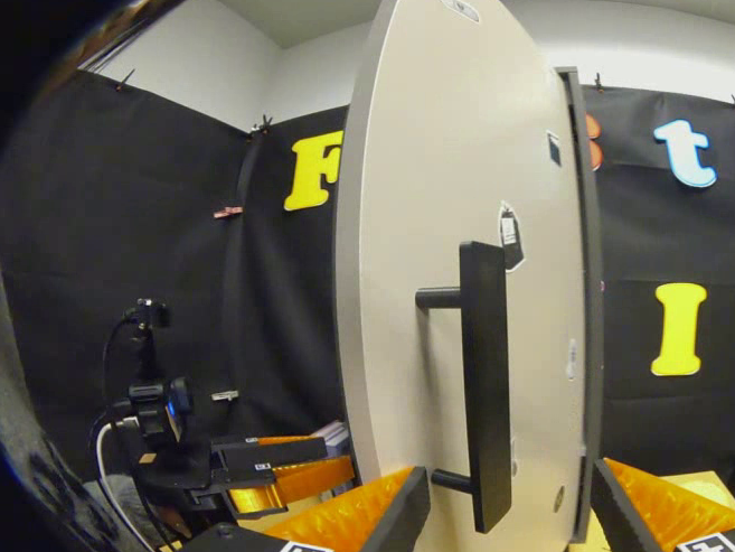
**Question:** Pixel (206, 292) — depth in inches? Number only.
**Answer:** 44.0

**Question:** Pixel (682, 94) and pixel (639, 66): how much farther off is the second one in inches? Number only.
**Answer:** 4.9

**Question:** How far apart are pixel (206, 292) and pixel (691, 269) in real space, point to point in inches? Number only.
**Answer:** 58.0

